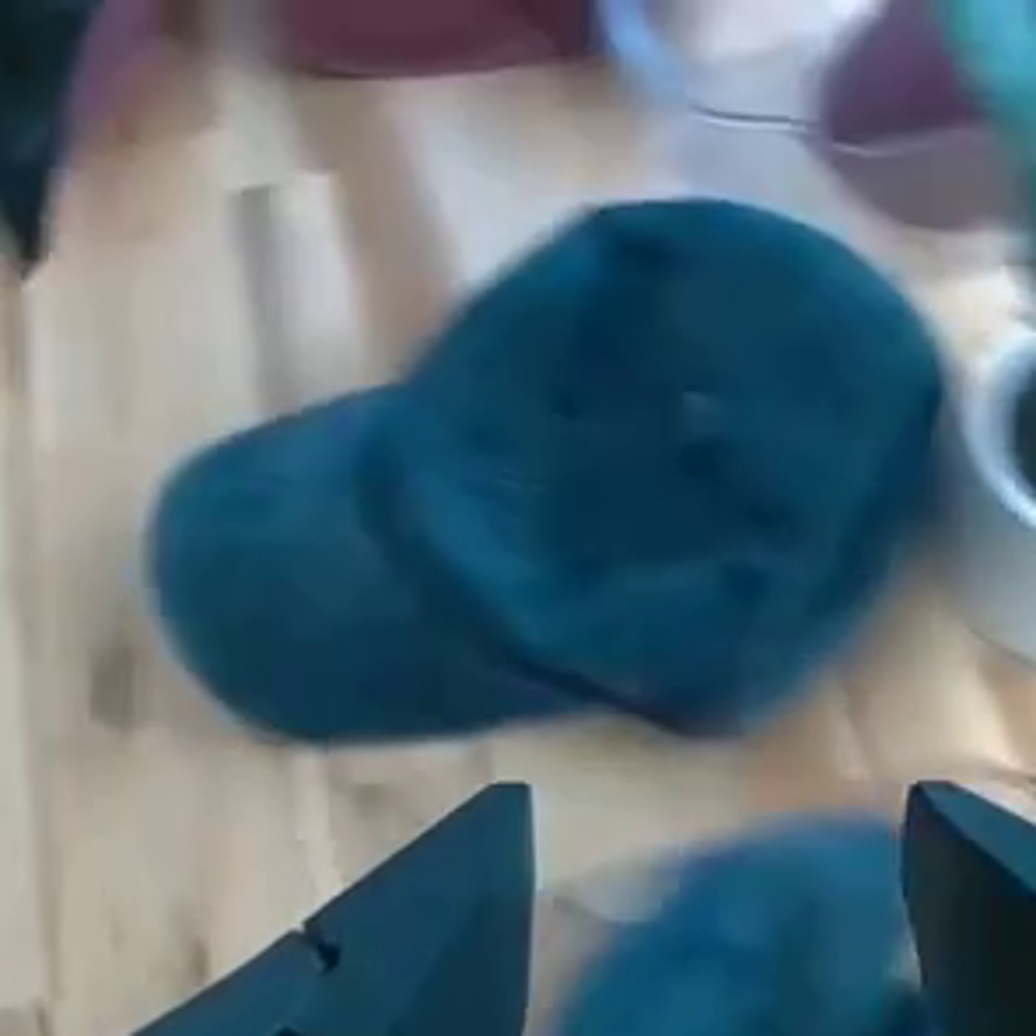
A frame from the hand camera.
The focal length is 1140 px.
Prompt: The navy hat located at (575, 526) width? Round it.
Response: I'd estimate 6 inches.

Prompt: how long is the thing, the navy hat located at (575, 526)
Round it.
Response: Maybe 10 inches.

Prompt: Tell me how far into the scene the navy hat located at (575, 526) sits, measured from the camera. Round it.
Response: About 15 inches.

